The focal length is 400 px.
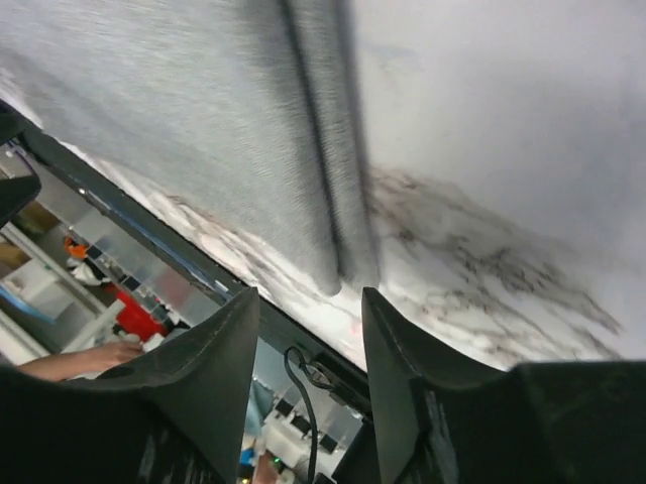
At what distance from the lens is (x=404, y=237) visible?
0.14 meters

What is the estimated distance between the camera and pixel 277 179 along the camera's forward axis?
14.7 centimetres

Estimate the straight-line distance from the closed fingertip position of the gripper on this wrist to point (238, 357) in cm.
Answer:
4.3

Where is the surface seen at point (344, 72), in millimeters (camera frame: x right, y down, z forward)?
(5, -45, 102)

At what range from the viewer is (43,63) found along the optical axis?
0.23 m

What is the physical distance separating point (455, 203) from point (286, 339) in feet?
0.97

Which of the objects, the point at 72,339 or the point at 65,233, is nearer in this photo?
the point at 72,339

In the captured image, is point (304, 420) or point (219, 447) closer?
point (219, 447)

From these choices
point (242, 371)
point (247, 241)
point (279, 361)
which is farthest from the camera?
point (279, 361)

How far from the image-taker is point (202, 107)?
149mm

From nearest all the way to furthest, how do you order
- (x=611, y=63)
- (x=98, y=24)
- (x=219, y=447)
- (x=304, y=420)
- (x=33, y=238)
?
1. (x=611, y=63)
2. (x=219, y=447)
3. (x=98, y=24)
4. (x=304, y=420)
5. (x=33, y=238)

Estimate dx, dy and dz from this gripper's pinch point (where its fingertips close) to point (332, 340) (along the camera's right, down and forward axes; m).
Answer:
(0.011, 0.051, 0.142)

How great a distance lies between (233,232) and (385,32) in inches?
7.15

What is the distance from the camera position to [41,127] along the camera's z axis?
36.3cm

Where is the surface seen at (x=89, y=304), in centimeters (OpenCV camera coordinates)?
(-121.3, 30.7, 201.4)

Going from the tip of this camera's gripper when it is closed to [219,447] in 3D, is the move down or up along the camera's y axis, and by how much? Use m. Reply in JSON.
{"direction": "down", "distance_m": 0.028}

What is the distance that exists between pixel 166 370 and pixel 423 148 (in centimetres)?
8.1

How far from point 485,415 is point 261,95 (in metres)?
0.10

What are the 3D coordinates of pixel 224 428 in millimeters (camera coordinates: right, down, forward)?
(-25, 46, 98)

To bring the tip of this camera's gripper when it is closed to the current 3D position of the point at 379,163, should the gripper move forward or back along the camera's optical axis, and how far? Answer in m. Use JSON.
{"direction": "back", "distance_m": 0.029}

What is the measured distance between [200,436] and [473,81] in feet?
0.30

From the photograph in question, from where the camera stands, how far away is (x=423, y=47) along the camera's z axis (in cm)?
8.4

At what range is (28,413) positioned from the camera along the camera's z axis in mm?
39

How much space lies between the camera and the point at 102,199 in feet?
1.40

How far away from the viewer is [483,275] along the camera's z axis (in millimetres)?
129

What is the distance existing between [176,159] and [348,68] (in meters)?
0.14

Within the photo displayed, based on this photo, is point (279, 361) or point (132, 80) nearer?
point (132, 80)
